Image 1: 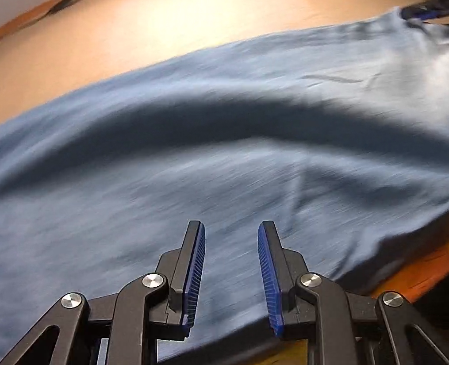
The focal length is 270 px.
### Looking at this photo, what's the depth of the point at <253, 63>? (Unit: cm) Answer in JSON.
{"value_cm": 19.7}

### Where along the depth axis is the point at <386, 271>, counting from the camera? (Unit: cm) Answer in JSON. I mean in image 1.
{"value_cm": 12.7}

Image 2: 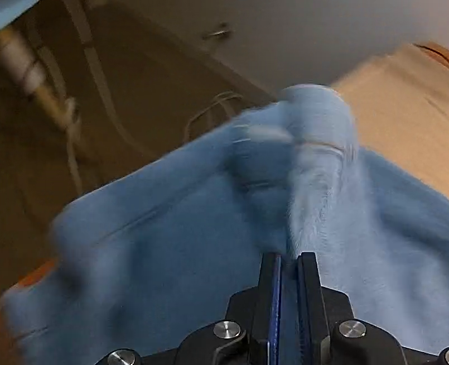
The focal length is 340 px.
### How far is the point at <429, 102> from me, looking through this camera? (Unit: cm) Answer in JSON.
{"value_cm": 28.8}

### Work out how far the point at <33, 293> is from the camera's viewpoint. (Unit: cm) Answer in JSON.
{"value_cm": 15.1}

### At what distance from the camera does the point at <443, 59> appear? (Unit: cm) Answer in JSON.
{"value_cm": 36.9}

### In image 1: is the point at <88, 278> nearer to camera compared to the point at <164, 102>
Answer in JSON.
{"value": true}

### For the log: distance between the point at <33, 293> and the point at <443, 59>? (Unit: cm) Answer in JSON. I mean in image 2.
{"value_cm": 50.1}

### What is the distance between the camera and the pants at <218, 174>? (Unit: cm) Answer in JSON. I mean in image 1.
{"value_cm": 15.4}

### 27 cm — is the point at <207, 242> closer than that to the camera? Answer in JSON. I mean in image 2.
{"value": true}

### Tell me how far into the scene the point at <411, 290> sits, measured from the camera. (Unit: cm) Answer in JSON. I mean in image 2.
{"value_cm": 15.4}

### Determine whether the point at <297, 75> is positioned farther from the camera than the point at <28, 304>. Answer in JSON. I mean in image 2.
{"value": true}

